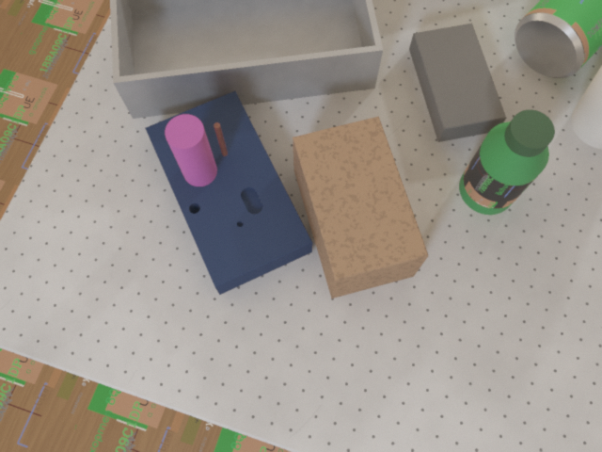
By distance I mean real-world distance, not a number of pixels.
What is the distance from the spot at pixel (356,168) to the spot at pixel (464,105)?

Around 12.8cm.

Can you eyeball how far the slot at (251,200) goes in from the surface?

Around 0.5cm.

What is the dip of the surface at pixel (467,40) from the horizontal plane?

Around 0°.

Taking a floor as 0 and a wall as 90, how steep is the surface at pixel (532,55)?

Around 90°.

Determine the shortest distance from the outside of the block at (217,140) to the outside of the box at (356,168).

Around 0.4cm.

